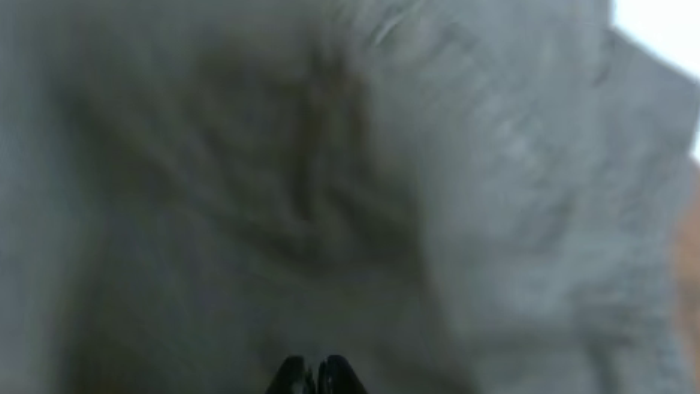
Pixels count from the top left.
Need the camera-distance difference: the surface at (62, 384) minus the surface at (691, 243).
about -17.8 centimetres
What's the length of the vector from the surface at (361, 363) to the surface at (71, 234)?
about 8.0 centimetres
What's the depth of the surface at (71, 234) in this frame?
about 10.8 centimetres
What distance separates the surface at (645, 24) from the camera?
about 26.5 centimetres
